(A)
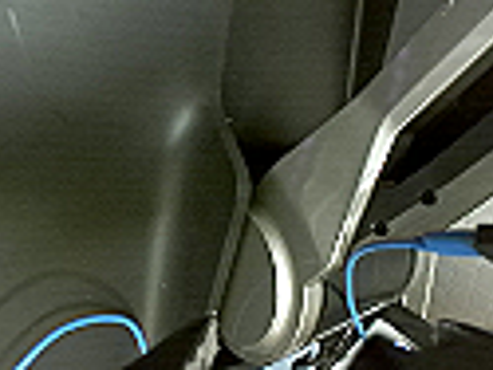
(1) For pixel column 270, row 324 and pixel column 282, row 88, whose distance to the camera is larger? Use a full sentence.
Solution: Of the two, pixel column 270, row 324 and pixel column 282, row 88, the farther is pixel column 282, row 88.
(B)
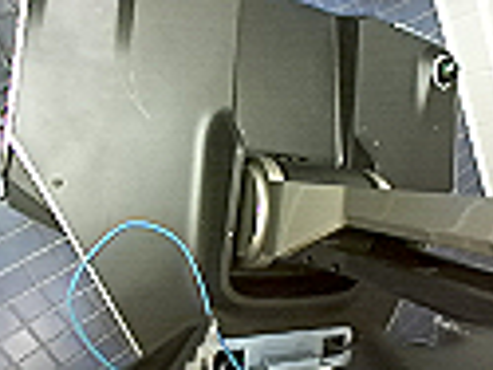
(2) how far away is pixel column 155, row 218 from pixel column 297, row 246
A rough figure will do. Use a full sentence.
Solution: The direct distance between pixel column 297, row 246 and pixel column 155, row 218 works out to 0.16 meters.
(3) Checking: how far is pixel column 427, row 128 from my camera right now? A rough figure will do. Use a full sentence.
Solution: The camera sees pixel column 427, row 128 at a depth of 0.55 meters.
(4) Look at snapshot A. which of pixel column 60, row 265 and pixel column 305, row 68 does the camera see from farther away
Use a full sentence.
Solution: Between pixel column 60, row 265 and pixel column 305, row 68, the greater distance from the camera belongs to pixel column 305, row 68.
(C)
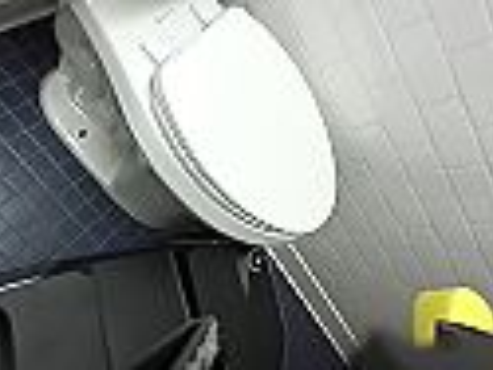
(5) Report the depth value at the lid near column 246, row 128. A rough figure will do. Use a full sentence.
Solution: The z-distance from the camera to the lid near column 246, row 128 is 0.61 meters.
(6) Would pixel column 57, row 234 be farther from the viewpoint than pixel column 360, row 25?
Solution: Yep.
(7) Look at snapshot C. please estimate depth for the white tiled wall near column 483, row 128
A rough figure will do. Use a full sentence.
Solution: The white tiled wall near column 483, row 128 is at a depth of 0.64 meters.
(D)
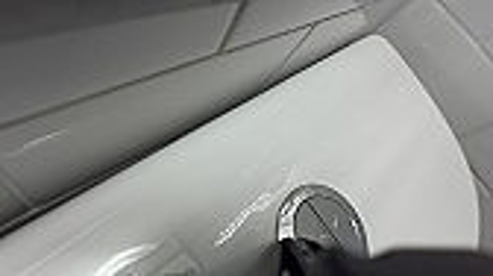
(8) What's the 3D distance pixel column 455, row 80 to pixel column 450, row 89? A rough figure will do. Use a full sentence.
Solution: Measured in 3D, the distance from pixel column 455, row 80 to pixel column 450, row 89 is 0.01 meters.
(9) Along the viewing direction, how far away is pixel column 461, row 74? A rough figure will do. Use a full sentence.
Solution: The camera is separated from pixel column 461, row 74 by 0.28 meters.
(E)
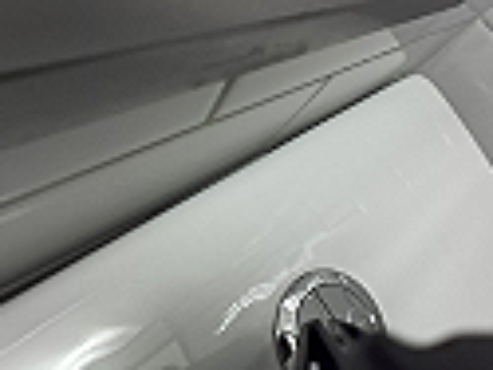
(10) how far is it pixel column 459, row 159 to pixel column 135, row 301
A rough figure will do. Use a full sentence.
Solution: The direct distance between pixel column 459, row 159 and pixel column 135, row 301 works out to 0.28 meters.
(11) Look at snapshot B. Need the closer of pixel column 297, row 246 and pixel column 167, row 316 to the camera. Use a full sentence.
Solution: Of pixel column 297, row 246 and pixel column 167, row 316, the shallower in depth is pixel column 297, row 246.
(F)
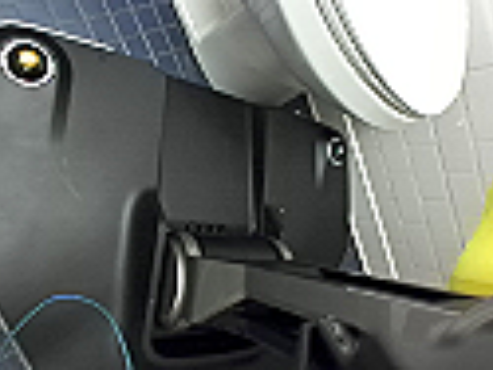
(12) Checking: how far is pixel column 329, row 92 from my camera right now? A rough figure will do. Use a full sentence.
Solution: The camera is separated from pixel column 329, row 92 by 0.57 meters.
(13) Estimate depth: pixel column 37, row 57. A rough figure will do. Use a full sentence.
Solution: The range from the camera to pixel column 37, row 57 is 0.43 meters.
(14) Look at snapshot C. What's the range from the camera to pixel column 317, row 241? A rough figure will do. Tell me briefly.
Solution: Pixel column 317, row 241 is at a depth of 1.11 meters.
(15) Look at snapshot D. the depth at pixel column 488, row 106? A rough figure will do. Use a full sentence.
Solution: The estimated depth of pixel column 488, row 106 from the camera is 0.26 meters.
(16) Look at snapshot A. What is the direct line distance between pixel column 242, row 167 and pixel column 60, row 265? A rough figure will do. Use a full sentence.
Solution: Measured in 3D, the distance from pixel column 242, row 167 to pixel column 60, row 265 is 0.12 meters.
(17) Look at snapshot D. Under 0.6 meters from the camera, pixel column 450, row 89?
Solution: Yep.
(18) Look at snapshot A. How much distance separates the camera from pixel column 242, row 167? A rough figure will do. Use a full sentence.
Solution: The distance between the lens and pixel column 242, row 167 is 0.23 meters.
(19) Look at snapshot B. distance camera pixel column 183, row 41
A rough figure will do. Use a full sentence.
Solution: Pixel column 183, row 41 has a depth from the camera of 0.41 meters.
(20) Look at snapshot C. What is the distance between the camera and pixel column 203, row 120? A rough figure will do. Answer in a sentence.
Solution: The distance from the camera to pixel column 203, row 120 comes out to 0.55 meters.
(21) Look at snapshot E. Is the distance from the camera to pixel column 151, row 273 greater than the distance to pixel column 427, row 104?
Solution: Nope.
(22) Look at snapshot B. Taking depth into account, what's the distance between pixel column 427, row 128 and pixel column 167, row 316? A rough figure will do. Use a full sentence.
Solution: The Euclidean distance from pixel column 427, row 128 to pixel column 167, row 316 measures 0.47 meters.
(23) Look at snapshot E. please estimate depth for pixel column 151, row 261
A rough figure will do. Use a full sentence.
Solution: The photo places pixel column 151, row 261 at a depth of 0.17 meters.
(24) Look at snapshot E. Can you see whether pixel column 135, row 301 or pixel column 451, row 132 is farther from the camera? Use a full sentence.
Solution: Between pixel column 135, row 301 and pixel column 451, row 132, the one lying at greater depth is pixel column 451, row 132.
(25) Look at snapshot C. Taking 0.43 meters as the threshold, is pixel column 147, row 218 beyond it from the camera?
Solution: Yep.
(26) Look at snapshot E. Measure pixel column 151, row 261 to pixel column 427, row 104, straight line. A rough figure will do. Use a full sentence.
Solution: A string stretched from pixel column 151, row 261 to pixel column 427, row 104 would measure 0.25 meters.
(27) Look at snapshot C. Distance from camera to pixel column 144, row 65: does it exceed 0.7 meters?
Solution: Nope.
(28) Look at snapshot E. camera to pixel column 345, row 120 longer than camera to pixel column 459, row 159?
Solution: Nope.
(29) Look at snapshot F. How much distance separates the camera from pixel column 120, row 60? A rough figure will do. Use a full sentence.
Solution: Pixel column 120, row 60 appears at a camera distance of 0.49 meters.
